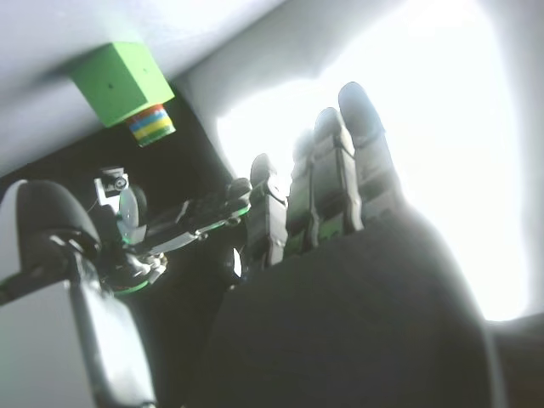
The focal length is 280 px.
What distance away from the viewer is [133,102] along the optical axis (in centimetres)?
28.8
